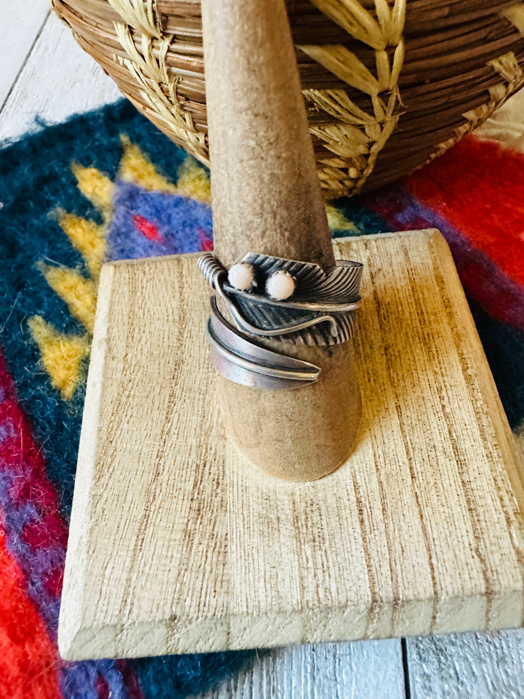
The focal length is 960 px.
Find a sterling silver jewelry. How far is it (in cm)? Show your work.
Location: (277, 315)
Endpoints: (209, 339), (360, 283)
Apparent size = sqrt((360 - 209)^2 + (339 - 283)^2) = 161 px
Physical size ≈ 2.4 cm
Distance = focal length * physical size / apparent size = 960 * 2.4 / 161 = 14.3 cm
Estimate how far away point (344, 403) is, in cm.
15.4
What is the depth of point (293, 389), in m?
0.147
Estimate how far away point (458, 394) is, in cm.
16.2
